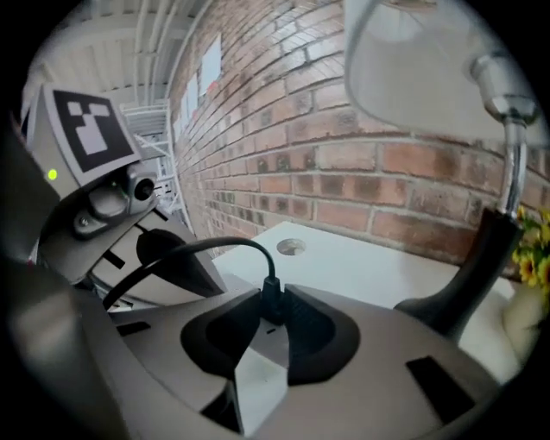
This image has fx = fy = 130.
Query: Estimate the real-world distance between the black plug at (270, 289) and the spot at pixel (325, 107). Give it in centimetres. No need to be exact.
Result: 31 centimetres
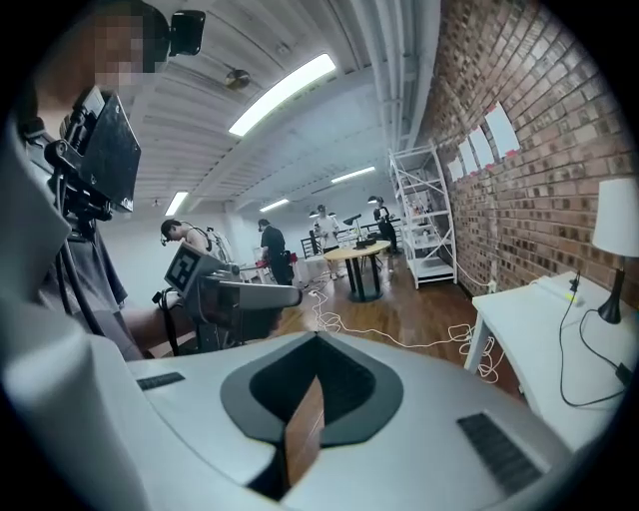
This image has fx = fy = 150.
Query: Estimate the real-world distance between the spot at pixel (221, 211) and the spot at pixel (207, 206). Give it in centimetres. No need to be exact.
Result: 50 centimetres
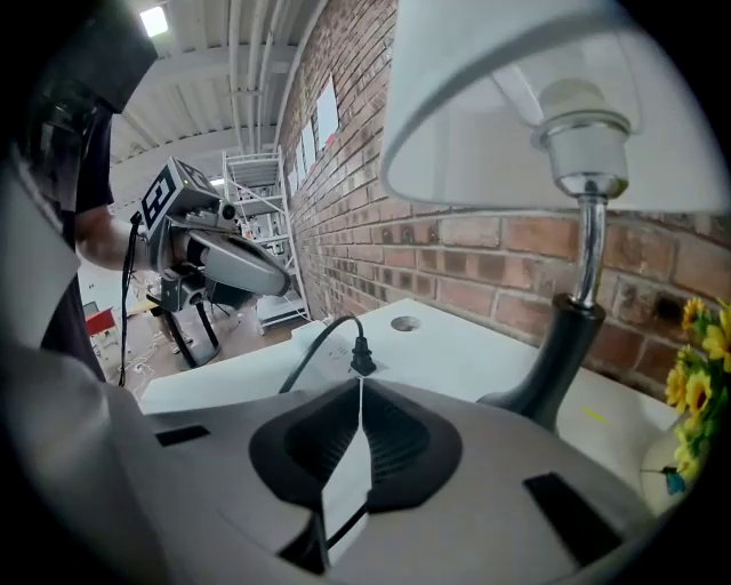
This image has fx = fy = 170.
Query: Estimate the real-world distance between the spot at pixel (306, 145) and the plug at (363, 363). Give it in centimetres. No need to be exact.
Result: 116 centimetres
